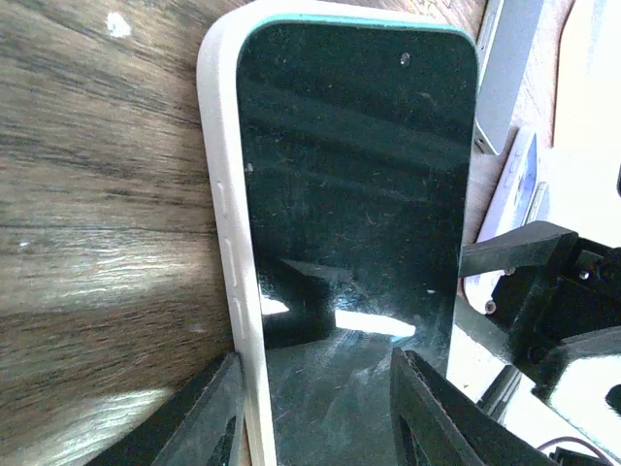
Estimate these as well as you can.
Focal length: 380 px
**Question:** How far above or below the gripper's pointing line is the white case at (220,48) in the wrist camera image? (in inches) Leave out the unit. Count up as positive.
**Answer:** +2.9

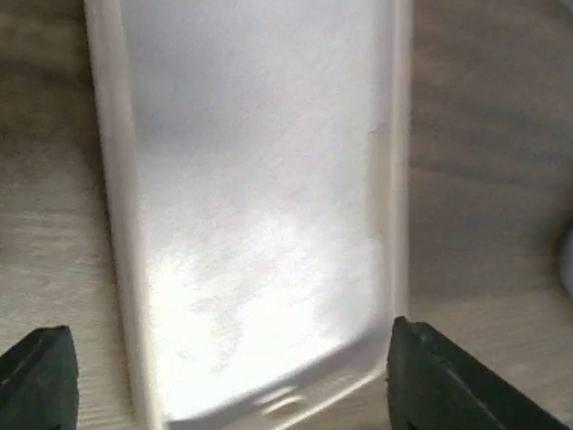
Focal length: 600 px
**Question:** How far above or below the gripper's pointing line is the white case at (250,53) in the wrist camera image? (in inches) Leave out the unit. Use signs: + is up.
**Answer:** +1.3

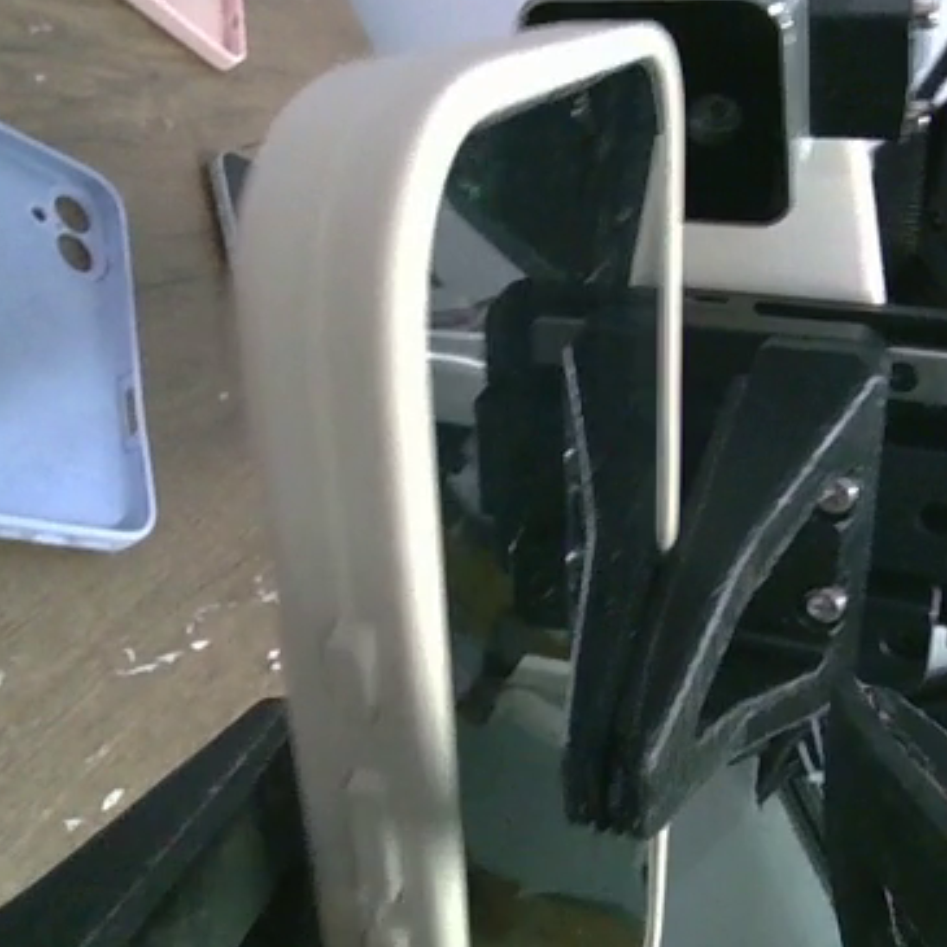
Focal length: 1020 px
**Question:** How far above or below the gripper's pointing line is the white case at (338,232) in the wrist camera image? (in inches) Leave out the unit. Positive means up.
**Answer:** +2.1

